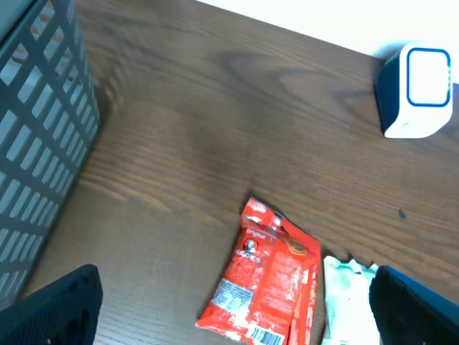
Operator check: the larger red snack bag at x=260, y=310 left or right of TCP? right
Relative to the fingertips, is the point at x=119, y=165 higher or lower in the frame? higher
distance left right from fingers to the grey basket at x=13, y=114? left 148 mm
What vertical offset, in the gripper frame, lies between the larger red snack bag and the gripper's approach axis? down 231 mm
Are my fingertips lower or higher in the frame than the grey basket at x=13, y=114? lower
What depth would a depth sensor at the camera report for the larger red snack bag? 362 mm
